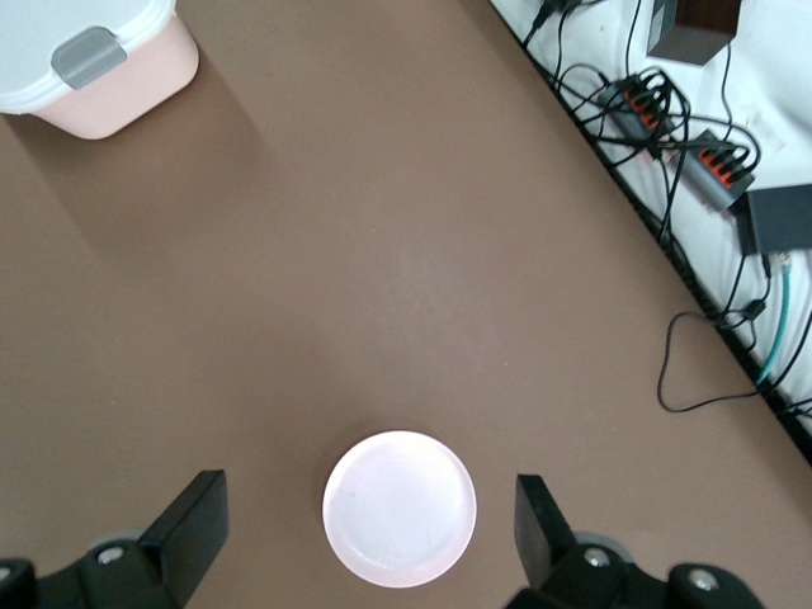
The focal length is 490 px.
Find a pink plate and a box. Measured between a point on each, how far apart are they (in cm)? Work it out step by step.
Pink plate: pixel (400, 508), depth ≈ 60.3 cm
Box: pixel (90, 64), depth ≈ 48.4 cm
Offset in the image plane ≈ 57.8 cm
Depth offset = 60.3 - 48.4 = 11.9 cm
Total distance = sqrt(offset in the image plane^2 + depth offset^2) = sqrt(57.8^2 + 11.9^2) = 59.0 cm
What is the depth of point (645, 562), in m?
0.613
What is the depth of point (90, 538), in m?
0.596
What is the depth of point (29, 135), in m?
0.634
